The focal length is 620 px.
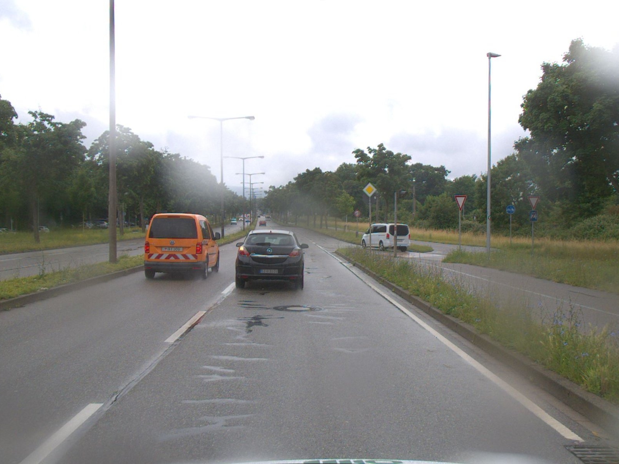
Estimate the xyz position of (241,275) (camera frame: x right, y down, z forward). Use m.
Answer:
(-1.56, 0.96, 14.43)

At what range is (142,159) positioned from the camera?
71.4 metres

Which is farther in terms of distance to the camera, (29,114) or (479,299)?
(29,114)

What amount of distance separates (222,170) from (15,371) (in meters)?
47.4

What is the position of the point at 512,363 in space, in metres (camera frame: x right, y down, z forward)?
(2.36, 1.45, 7.22)

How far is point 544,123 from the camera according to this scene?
30.5m

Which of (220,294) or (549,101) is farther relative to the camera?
(549,101)

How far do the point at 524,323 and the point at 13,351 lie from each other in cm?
617

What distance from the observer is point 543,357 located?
676 cm

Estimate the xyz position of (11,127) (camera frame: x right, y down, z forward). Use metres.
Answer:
(-16.93, -5.67, 35.70)

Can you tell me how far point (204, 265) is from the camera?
57.1ft

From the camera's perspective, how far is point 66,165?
46.8 metres

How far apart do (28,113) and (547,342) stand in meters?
44.6

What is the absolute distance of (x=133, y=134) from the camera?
72.5 meters

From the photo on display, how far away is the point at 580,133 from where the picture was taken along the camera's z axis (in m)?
30.9

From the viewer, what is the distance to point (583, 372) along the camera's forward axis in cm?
589

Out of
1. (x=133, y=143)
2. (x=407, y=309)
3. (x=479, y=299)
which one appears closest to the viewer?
(x=479, y=299)

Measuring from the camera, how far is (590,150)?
30.2 m

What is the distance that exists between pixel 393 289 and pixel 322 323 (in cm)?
608

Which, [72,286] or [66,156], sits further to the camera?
[66,156]

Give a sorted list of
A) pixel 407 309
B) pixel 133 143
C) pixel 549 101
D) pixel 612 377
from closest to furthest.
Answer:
pixel 612 377 < pixel 407 309 < pixel 549 101 < pixel 133 143

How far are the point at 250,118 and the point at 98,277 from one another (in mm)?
38324

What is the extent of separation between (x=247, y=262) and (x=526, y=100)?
22.3 metres
